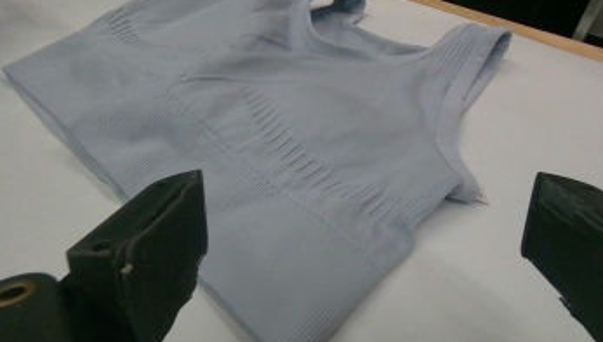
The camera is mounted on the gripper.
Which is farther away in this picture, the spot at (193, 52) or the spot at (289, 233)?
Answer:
The spot at (193, 52).
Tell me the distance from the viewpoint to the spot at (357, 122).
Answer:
23.5 cm.
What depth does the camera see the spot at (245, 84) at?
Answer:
24.4 cm.
